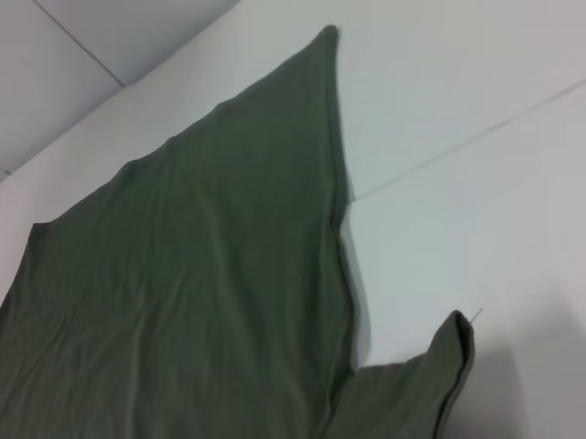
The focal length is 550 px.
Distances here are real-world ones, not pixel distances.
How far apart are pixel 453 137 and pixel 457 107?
3.2 centimetres

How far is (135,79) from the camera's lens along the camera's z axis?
1007mm

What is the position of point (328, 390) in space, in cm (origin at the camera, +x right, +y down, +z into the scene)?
(1.7, 9.5, 31.1)

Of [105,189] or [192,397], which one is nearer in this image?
[192,397]

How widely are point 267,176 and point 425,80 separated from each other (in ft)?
0.525

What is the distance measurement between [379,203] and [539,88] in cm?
12.6

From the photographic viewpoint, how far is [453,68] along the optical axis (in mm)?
433

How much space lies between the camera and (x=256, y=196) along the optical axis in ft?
1.635

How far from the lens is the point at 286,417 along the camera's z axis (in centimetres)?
31.7

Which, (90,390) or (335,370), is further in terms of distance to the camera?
(90,390)

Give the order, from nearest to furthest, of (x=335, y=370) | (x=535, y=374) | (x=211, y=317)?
(x=535, y=374)
(x=335, y=370)
(x=211, y=317)

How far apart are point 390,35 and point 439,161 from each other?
205 millimetres

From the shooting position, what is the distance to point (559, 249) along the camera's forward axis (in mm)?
282

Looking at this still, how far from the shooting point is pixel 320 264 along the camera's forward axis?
0.385 meters

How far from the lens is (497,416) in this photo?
25.0 centimetres

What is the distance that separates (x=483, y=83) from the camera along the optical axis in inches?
15.72

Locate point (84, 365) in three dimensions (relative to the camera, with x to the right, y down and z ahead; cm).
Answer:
(-19.2, 12.9, 50.4)

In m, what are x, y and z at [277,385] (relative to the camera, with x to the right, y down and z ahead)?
(-0.012, 0.099, 0.336)

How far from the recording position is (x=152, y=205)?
629mm

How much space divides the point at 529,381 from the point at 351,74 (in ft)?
1.165

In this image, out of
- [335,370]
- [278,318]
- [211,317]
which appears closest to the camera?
[335,370]

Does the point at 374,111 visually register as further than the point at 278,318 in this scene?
Yes

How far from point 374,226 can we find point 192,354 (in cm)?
16.5
